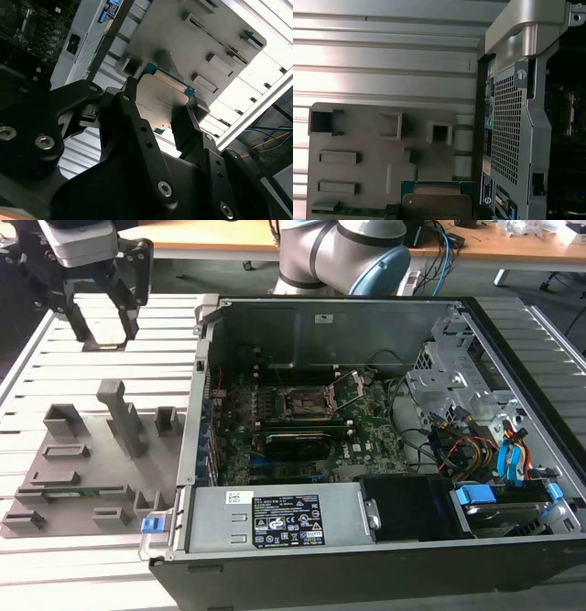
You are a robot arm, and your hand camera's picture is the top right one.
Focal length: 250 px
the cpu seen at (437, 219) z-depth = 14.1 cm
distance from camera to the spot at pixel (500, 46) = 28.9 cm
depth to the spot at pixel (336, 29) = 36.8 cm
